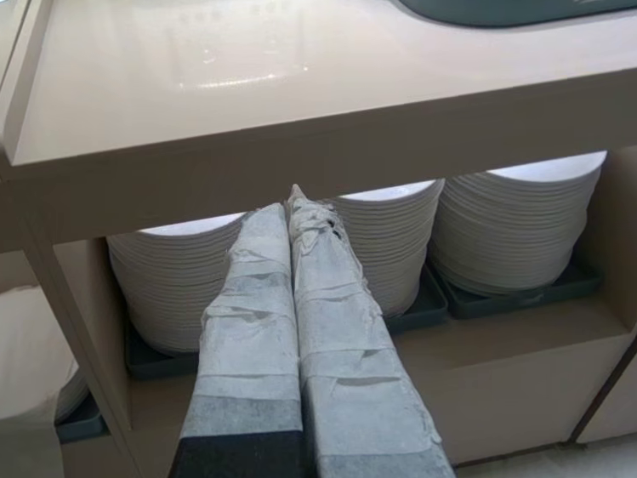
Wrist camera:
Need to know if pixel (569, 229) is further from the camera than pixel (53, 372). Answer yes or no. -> Yes.
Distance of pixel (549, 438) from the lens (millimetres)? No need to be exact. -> About 1198 mm.
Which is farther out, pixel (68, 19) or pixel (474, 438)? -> Pixel (474, 438).
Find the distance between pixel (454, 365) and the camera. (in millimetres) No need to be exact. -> About 911 mm.
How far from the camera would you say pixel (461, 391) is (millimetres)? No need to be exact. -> About 961 mm.
